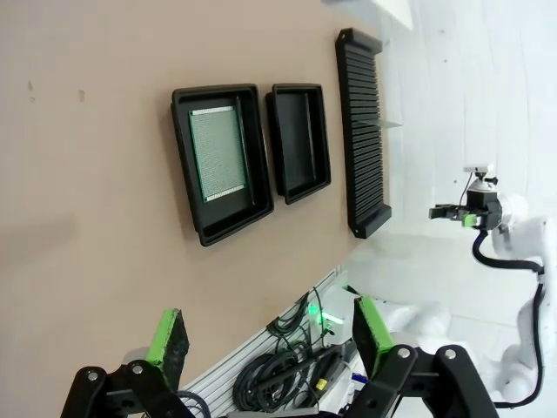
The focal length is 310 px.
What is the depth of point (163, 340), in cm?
11.0
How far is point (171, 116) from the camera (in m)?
0.348
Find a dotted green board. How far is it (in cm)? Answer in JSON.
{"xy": [215, 126], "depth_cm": 40.1}
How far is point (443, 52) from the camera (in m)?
1.434
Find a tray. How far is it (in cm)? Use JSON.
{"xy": [294, 104], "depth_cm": 51.9}
